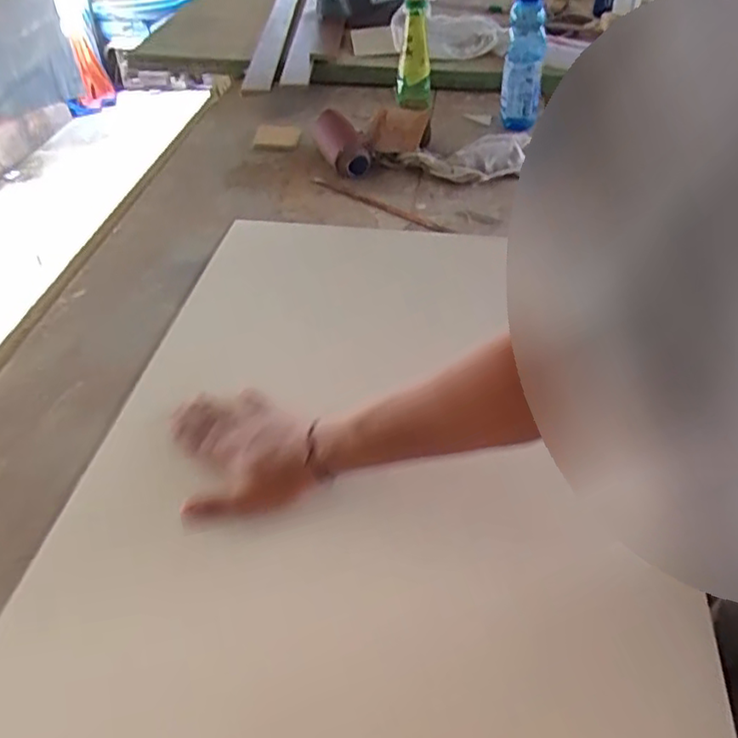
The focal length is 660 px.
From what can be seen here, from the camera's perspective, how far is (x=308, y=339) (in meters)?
0.80

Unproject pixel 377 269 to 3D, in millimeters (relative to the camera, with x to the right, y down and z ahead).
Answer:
(12, -130, 866)

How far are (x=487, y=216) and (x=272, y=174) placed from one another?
32.2 centimetres

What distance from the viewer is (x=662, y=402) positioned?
142.5 cm

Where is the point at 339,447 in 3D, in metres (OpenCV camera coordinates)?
(-0.024, 0.064, 0.540)

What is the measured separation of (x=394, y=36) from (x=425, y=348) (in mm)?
824

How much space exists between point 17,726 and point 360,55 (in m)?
1.19

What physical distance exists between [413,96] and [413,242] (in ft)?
0.91

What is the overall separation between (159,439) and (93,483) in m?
0.07

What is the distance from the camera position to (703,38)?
1549 mm

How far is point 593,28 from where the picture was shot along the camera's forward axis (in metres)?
1.39

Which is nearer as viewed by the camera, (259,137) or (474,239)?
(474,239)

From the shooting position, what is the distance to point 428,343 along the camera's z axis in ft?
2.88

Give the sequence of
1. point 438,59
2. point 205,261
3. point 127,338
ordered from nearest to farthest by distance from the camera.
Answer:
1. point 127,338
2. point 205,261
3. point 438,59

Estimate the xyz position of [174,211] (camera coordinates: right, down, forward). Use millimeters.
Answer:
(-266, -216, 905)

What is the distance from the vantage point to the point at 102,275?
2.599 feet

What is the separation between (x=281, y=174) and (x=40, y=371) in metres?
0.46

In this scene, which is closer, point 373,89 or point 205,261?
point 205,261

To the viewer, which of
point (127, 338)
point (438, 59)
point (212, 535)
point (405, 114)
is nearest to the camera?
point (212, 535)

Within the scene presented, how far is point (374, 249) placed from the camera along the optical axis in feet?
2.88

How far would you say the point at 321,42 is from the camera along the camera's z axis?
150.4 cm

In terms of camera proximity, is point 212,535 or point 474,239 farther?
point 474,239

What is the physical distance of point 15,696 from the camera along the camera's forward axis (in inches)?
18.17
